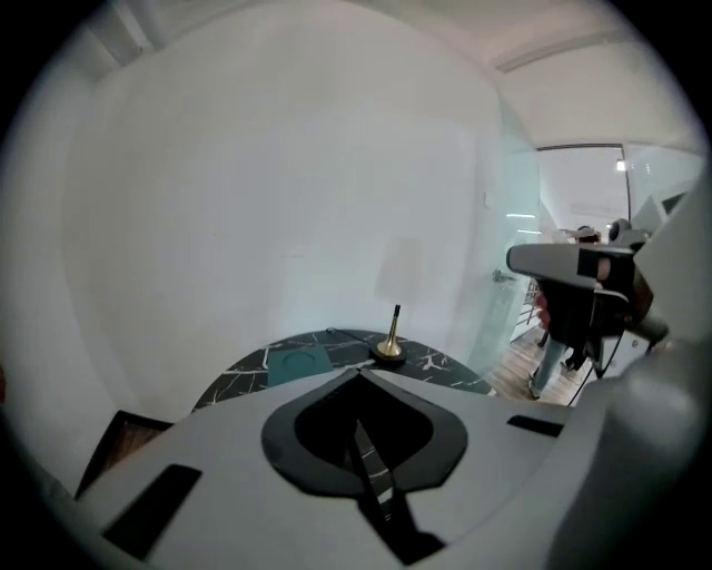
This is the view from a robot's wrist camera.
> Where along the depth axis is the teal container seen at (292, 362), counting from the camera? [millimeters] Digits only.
350
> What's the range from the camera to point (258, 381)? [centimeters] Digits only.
34.0
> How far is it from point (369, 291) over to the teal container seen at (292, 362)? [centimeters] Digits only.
38.5
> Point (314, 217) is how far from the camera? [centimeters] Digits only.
51.1
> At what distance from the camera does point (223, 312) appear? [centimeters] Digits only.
47.7
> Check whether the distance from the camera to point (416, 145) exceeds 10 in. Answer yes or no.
yes
